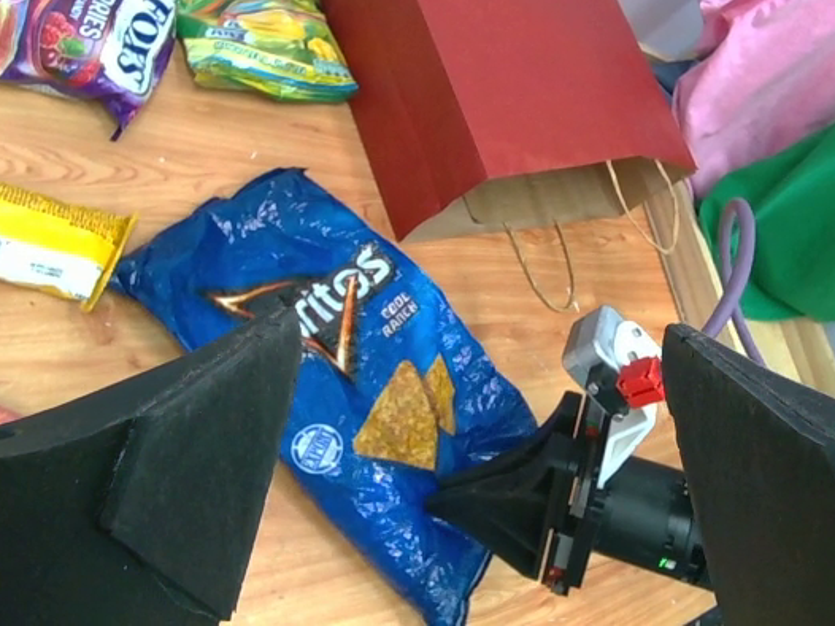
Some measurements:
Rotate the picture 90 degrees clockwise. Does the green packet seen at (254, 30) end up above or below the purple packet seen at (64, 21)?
below
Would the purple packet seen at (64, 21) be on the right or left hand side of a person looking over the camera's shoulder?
left
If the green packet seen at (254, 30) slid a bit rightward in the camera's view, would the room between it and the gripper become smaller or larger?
smaller
